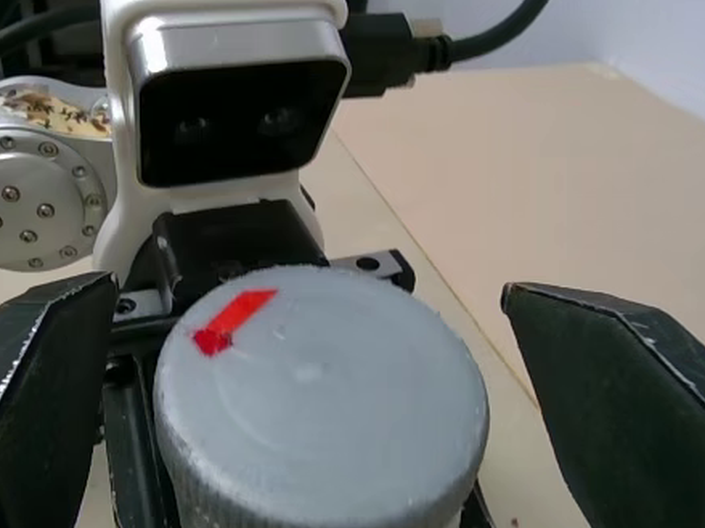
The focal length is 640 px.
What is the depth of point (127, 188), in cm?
13.6
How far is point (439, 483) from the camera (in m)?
0.074
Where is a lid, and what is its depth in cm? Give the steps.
Pixel: (320, 410)
Opposite edges: (156, 376), (481, 457)
Size in pixels = √((481 − 156)² + (457 − 376)²) = 335 px
Real size ≈ 4.3 cm
Distance from the camera = focal length × real size ÷ size in pixels = 640 × 4.3 ÷ 335 = 8.2 cm
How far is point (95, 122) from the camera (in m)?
0.198
